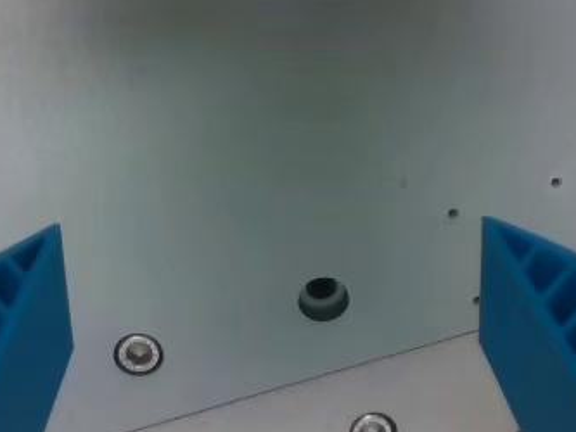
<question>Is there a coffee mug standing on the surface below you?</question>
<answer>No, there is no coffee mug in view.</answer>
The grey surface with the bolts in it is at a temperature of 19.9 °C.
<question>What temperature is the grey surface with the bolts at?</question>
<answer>19.9 °C</answer>
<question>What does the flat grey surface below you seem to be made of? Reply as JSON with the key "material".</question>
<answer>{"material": "metal"}</answer>
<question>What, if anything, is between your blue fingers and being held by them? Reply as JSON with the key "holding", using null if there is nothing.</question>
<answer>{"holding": null}</answer>
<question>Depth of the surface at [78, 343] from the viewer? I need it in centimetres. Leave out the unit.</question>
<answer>38.3</answer>
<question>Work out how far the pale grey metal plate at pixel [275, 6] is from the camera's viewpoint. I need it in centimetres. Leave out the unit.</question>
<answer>33.2</answer>
